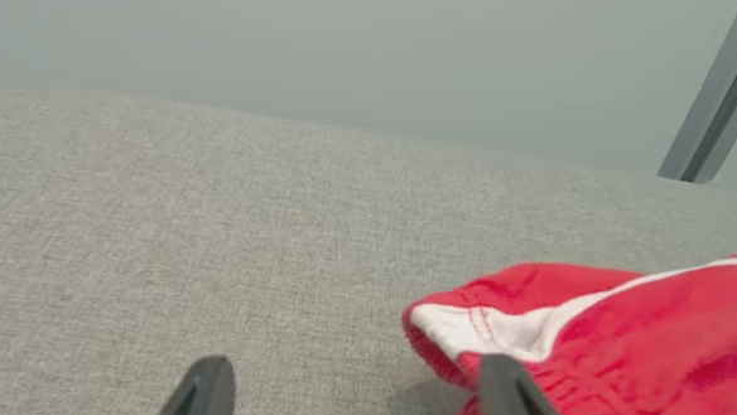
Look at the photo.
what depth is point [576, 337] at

About 14.2cm from the camera.

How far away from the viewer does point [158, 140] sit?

Roughly 30.2cm from the viewpoint.

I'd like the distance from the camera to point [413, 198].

About 28.1cm.

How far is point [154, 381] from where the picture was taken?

The depth is 17.3cm.

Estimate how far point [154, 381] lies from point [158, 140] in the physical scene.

It comes to 15.8cm.

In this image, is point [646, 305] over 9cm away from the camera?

yes

